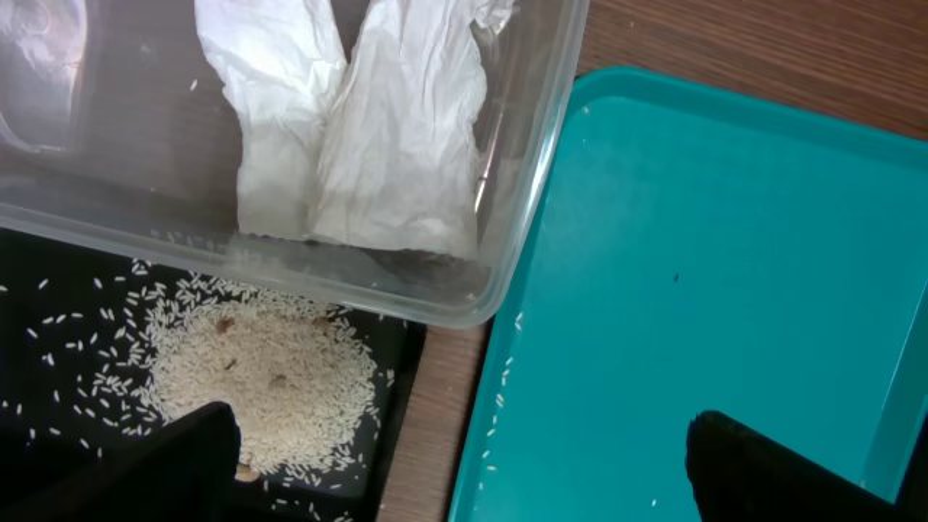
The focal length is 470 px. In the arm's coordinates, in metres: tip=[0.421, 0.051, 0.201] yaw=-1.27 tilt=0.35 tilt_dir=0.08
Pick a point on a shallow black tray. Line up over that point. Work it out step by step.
Shallow black tray: at (36, 258)
Going straight down, the gripper lands at: (443, 315)
Offset right in the picture ~ -0.239 m
Offset up in the picture ~ 0.013 m
Picture right, in the arm's axes = (cos(yaw), sin(yaw)) = (cos(-1.27), sin(-1.27)) = (0.296, -0.955)
Picture up, in the arm's axes = (-sin(yaw), cos(yaw)) = (0.955, 0.296)
Move = offset right * picture right + offset up * picture up = -0.239 * (0.296, -0.955) + 0.013 * (0.955, 0.296) = (-0.058, 0.232) m
Goal = tip + move = (0.421, 0.051) + (-0.058, 0.232) = (0.363, 0.283) m
Length of the move = sqrt((-0.058)**2 + 0.232**2) = 0.239 m
Lined up already (within 0.02 m)? 0.239 >= 0.02, so no
